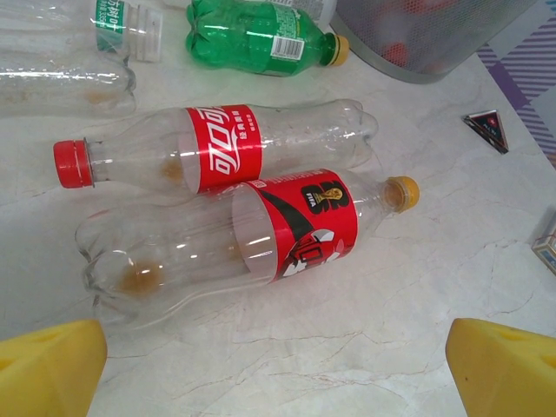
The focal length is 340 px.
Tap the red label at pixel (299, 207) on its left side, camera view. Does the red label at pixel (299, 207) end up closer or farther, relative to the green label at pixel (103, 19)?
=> farther
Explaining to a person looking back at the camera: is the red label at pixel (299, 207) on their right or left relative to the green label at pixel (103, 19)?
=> left
